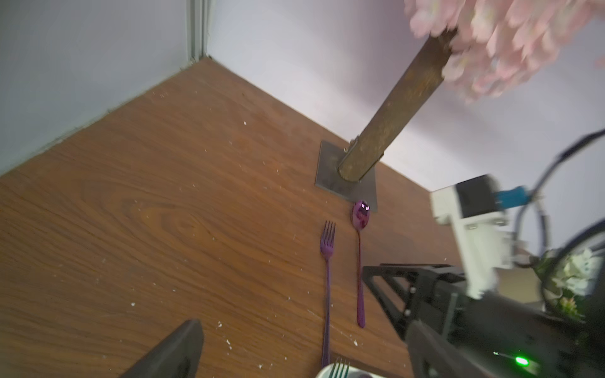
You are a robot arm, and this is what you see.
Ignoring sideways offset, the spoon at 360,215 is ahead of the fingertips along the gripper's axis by 12 in.
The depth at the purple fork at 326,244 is 14 in.
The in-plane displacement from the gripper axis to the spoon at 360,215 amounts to 4 in right and 5 in down.
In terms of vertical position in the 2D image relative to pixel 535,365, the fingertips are further up.
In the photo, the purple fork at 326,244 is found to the right of the gripper.
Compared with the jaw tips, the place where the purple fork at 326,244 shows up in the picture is higher.
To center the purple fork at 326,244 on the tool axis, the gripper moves 2 in right and 5 in down.
